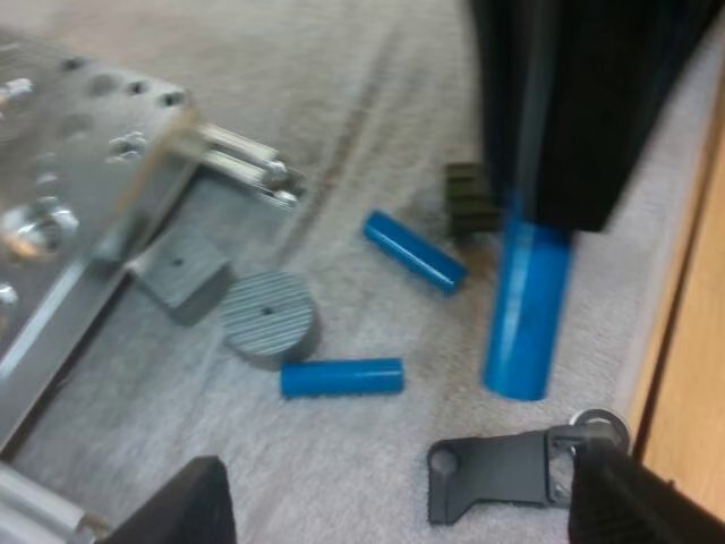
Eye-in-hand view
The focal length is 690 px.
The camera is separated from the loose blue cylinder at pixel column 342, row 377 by 35.8 centimeters.
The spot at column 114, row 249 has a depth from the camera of 37.3 centimeters.
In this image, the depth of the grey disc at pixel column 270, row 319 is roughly 36.1 centimeters.
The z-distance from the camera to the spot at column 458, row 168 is 38.9 centimeters.
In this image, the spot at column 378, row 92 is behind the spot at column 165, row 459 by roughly 8.6 centimeters.
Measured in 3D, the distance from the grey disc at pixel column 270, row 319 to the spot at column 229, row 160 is 11.1 centimeters.
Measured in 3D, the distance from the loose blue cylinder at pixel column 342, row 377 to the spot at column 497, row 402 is 8.2 centimeters.
